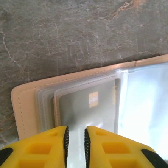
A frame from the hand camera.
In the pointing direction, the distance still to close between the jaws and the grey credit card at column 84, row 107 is 13 mm.
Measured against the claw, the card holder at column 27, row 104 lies left.
